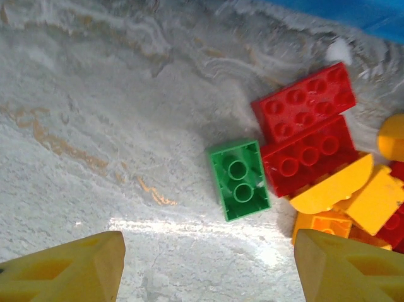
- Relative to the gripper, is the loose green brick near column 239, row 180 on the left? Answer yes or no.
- No
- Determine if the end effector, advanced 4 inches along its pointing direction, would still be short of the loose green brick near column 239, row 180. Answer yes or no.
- No
